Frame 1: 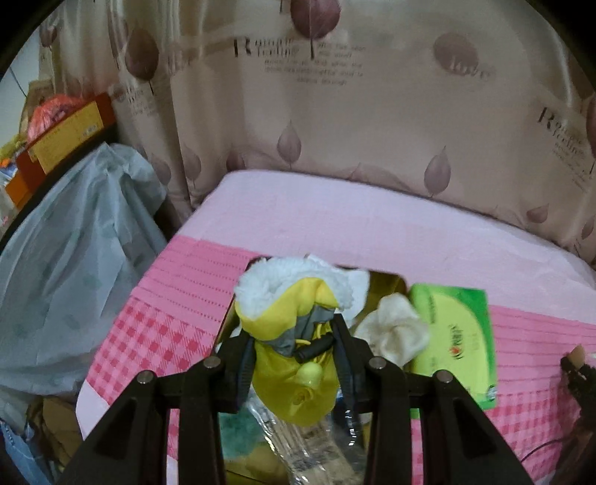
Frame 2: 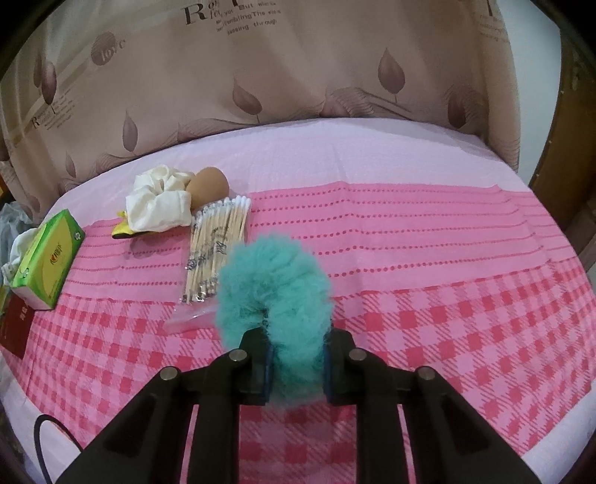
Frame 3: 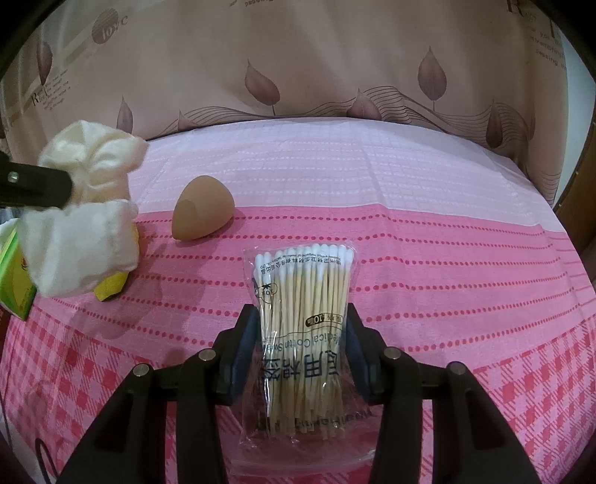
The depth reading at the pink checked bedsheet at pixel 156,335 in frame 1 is 9.3 inches.
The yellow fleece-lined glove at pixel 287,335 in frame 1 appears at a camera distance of 3.6 inches.
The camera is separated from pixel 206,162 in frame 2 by 11.8 inches.
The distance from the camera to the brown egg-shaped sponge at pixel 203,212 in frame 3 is 5.8 inches.
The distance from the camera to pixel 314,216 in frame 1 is 14.1 inches.
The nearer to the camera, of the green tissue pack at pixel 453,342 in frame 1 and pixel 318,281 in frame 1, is pixel 318,281 in frame 1.
